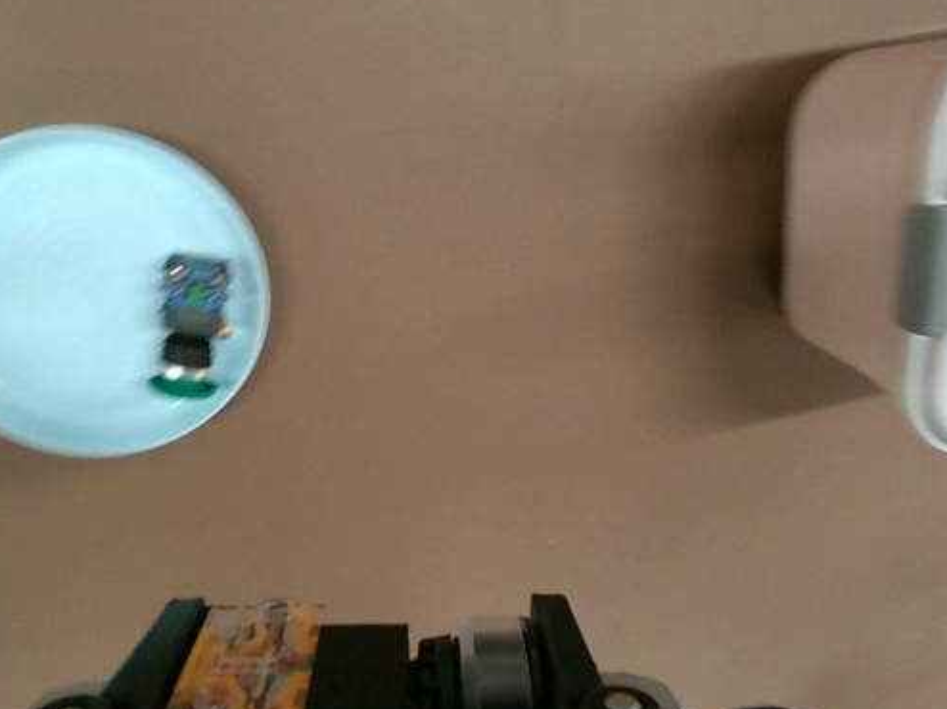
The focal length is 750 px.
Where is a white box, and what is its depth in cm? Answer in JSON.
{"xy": [928, 242], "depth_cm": 35.0}
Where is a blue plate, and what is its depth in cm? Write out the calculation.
Location: (8, 299)
Edge pixels: (83, 125), (83, 457)
Size in the image = 457 − 125 = 332 px
Real size ≈ 18.8 cm
Depth = focal length × real size ÷ size in the image = 750 × 18.8 ÷ 332 = 42.5 cm
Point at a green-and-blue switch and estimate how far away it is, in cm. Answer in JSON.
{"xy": [190, 322], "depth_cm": 40.6}
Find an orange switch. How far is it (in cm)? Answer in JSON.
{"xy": [257, 683], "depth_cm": 12.8}
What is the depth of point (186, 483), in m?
0.47
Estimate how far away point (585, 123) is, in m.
0.45
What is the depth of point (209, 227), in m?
0.42
